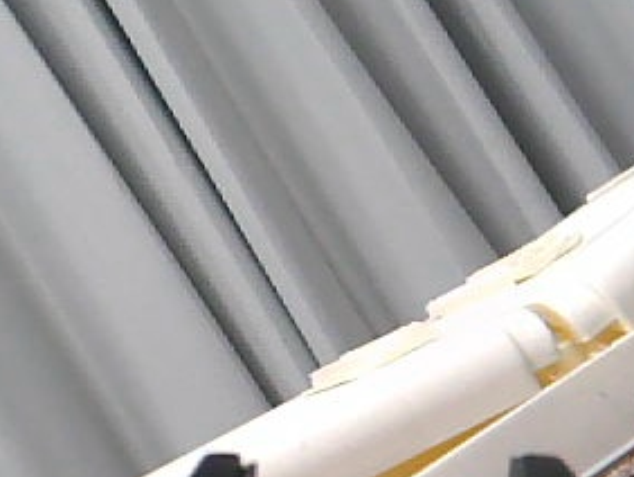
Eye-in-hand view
I'd like the distance from the camera to the spot at column 115, row 385. In centimeters, please. Leave out the unit.
84.2
Could you estimate how far the spot at column 106, row 457 is from the camera in centimeters? Leave out the unit.
82.6
How far does the camera sit from the spot at column 594, row 86 in centimeters? Leave out the unit.
101.4
What's the distance from my viewpoint to the spot at column 495, row 154 in centimeters? Leave out the unit.
92.8
What's the distance from my viewpoint to the spot at column 311, row 14 in centimeters? Leave out the unit.
91.3
I want to know how far the spot at column 345, row 284 is from the camera. In centimeters, please. Leave out the unit.
90.3
How far into the scene is the spot at column 32, row 192, counting from the camera in centimeters? Leave out the unit.
85.6
